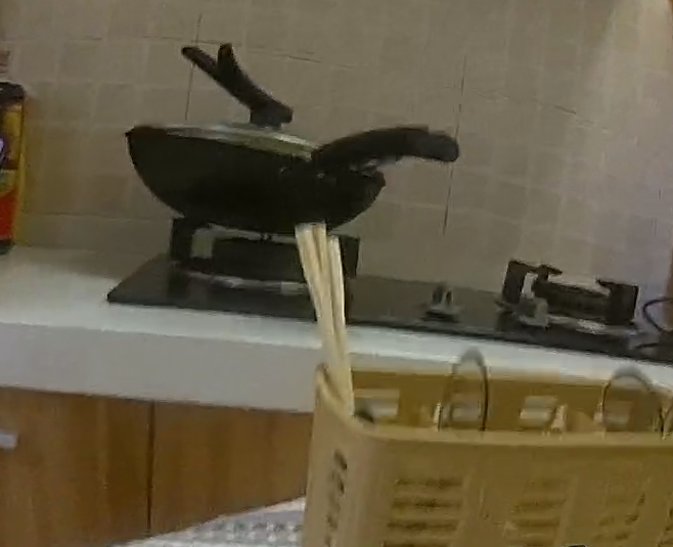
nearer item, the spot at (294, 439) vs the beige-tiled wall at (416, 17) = The spot at (294, 439).
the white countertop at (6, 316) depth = 41 centimeters.
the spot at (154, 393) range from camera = 42 centimeters.
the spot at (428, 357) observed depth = 46 centimeters.
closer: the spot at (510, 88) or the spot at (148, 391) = The spot at (148, 391).
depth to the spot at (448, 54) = 103 centimeters.
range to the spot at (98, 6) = 92 centimeters.
